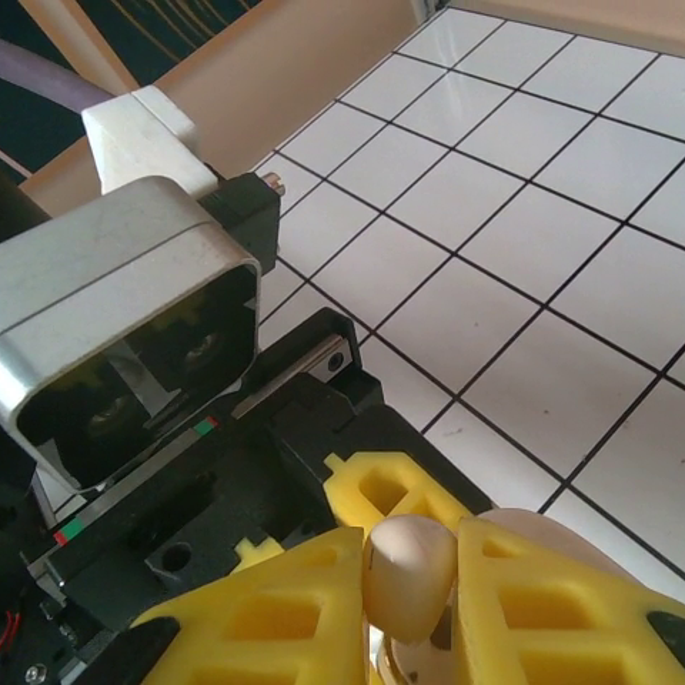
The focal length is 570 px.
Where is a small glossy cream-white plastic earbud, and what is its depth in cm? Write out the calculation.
Position in the image: (410, 552)
Edge pixels: (409, 515), (409, 642)
Size in pixels = 642 - 515 = 127 px
True size ≈ 1.8 cm
Distance from the camera = focal length × true size / size in pixels = 570 × 1.8 / 127 = 8.1 cm
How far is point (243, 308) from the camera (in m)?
0.094
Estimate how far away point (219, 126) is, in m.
0.683
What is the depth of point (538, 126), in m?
0.548
